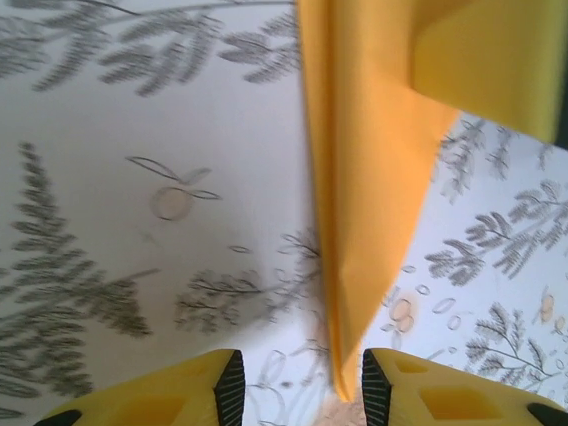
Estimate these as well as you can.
Query: Pick the farther one: the spot at pixel (354, 61) or the spot at pixel (541, 230).
Result: The spot at pixel (541, 230)
Query: Which has the lower depth value, the spot at pixel (453, 307) or the spot at pixel (159, 330)?
Result: The spot at pixel (159, 330)
Query: Distance of the spot at pixel (349, 190) from the lens?
Result: Approximately 4.2 inches
Query: Where along the depth axis is the spot at pixel (284, 354), counting from the camera?
Result: Approximately 4.5 inches
Query: Is the spot at pixel (193, 95) less than 2 inches out from the lens?
Result: No
Query: how far apart the spot at pixel (284, 354) and the spot at pixel (541, 230)
Result: Approximately 5.2 inches
